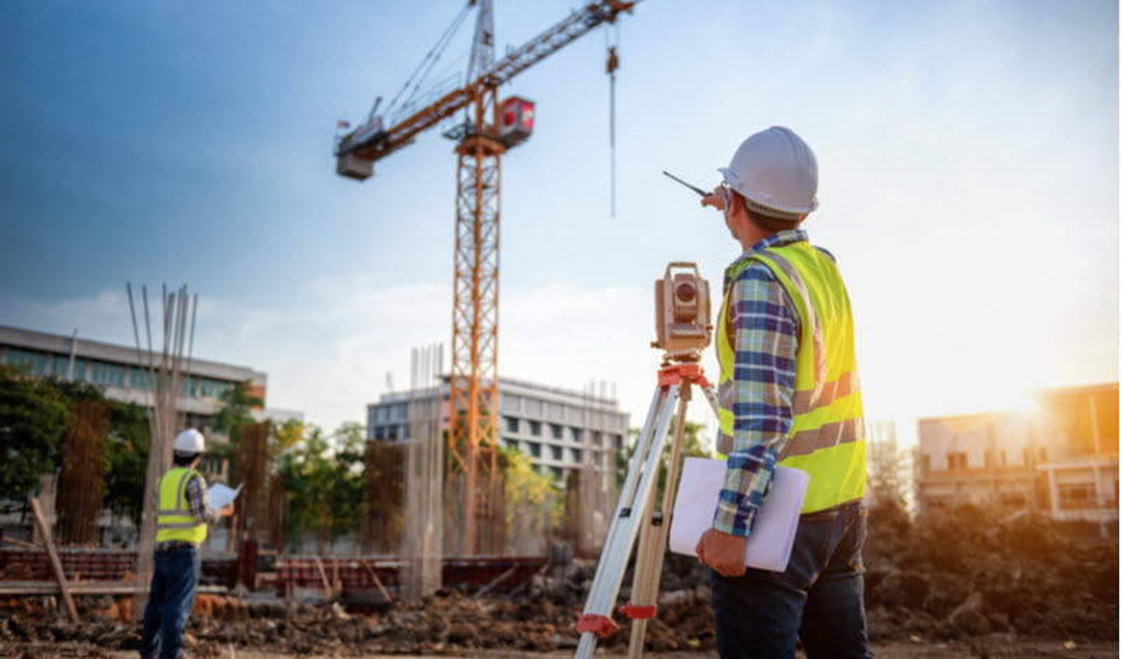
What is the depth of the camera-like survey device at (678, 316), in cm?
245.5
